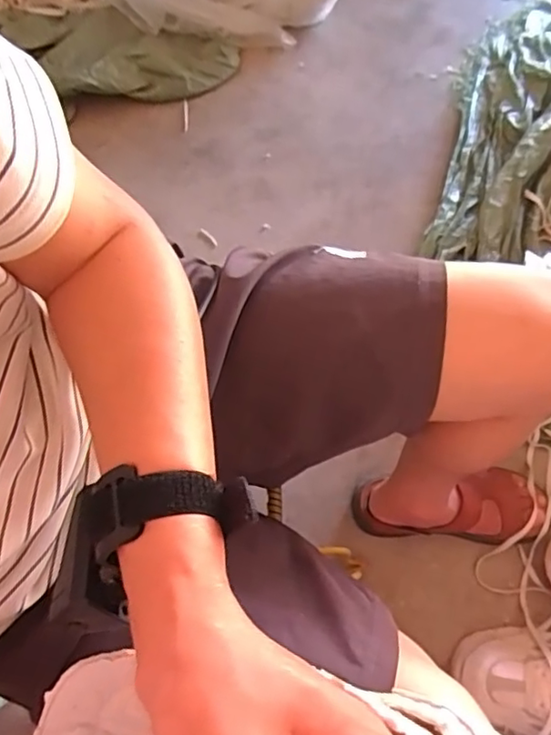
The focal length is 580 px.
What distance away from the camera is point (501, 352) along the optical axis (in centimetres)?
40.7

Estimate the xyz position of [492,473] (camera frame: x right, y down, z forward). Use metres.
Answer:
(0.319, 0.157, 0.830)

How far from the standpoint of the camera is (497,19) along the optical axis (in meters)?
1.066

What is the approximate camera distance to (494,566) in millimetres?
807

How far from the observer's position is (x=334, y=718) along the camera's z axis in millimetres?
200

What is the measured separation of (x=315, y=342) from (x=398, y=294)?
72mm

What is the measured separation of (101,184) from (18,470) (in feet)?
0.580

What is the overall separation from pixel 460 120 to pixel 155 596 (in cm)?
99.5

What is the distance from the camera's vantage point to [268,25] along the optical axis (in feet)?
3.502

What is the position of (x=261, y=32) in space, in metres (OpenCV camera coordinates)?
(-0.022, -0.588, 1.070)

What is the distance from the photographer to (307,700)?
20.1 cm

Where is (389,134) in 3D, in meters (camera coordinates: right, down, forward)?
(0.198, -0.398, 1.018)

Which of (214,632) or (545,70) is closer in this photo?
(214,632)

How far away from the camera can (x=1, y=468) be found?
0.353 m

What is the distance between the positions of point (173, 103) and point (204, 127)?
2.48 inches

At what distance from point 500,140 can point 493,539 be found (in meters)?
0.657

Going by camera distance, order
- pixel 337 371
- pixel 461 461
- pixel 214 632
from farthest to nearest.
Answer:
pixel 461 461
pixel 337 371
pixel 214 632

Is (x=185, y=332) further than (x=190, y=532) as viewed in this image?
Yes

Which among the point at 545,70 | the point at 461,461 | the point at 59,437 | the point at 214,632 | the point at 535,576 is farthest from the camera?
the point at 545,70

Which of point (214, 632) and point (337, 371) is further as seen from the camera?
point (337, 371)

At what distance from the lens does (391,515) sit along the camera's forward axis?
761 mm

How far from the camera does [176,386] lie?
0.288 m

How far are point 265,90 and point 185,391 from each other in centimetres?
95.6
